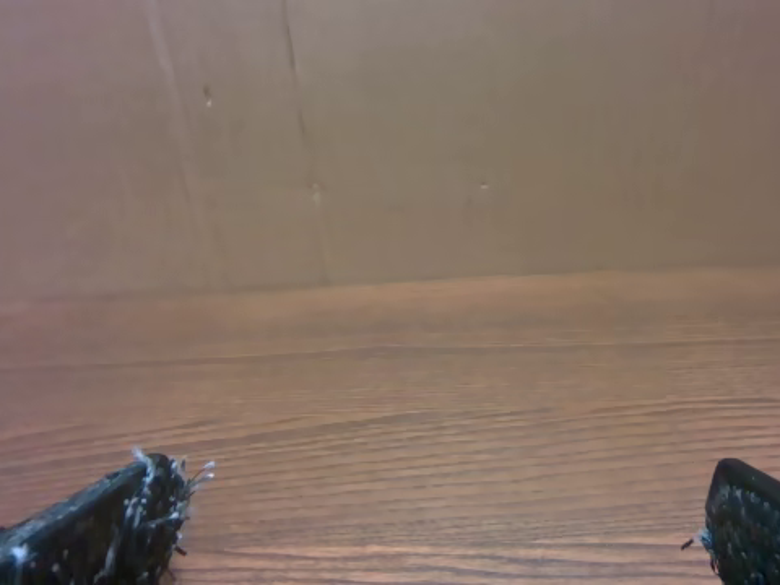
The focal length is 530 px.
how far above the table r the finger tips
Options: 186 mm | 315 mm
186 mm

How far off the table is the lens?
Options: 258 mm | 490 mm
258 mm

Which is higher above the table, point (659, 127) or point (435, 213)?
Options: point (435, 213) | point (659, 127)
point (659, 127)

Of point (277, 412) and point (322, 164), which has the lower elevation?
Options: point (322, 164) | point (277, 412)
point (277, 412)

